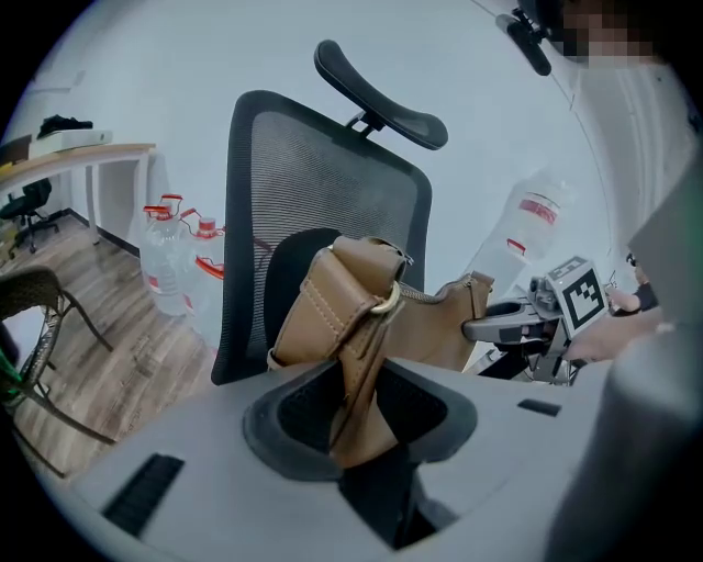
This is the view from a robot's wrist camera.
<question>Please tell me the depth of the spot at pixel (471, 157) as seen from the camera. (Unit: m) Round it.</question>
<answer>0.52 m.</answer>
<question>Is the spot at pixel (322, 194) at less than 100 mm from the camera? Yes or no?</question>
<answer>No.</answer>
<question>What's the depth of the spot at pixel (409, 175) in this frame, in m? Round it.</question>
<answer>0.41 m.</answer>
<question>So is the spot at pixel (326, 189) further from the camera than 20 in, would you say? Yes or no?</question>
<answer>No.</answer>
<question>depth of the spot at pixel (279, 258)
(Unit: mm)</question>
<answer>230 mm.</answer>
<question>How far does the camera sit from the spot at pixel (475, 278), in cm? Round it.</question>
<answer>19 cm.</answer>
